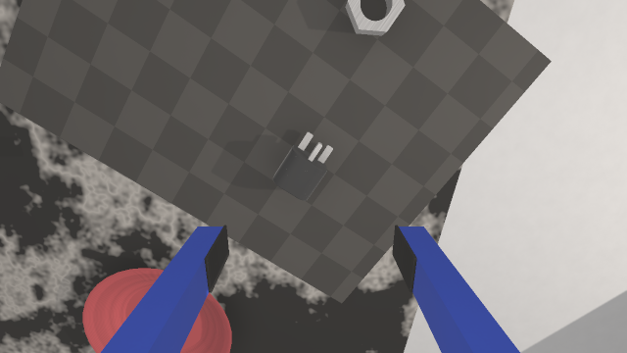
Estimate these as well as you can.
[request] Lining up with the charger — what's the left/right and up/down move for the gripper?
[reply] left: 8 mm / up: 1 mm
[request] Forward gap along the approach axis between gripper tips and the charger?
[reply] 116 mm
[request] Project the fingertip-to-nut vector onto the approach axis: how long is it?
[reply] 130 mm
